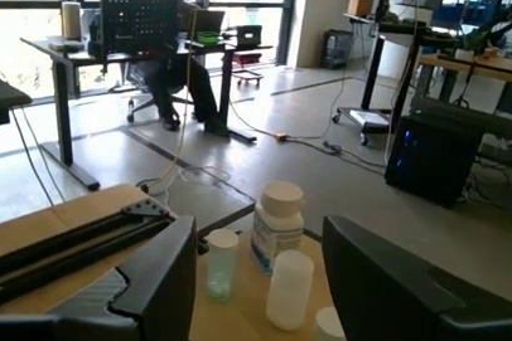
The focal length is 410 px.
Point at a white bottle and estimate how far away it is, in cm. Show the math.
Position in the image: (276, 232)
Endpoints: (254, 227), (303, 227)
Apparent size = 303 - 254 = 49 px
Real size ≈ 4.8 cm
Distance = focal length * real size / apparent size = 410 * 4.8 / 49 = 40.2 cm
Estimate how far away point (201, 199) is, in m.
2.449
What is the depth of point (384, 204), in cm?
257.3
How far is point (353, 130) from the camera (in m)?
3.741
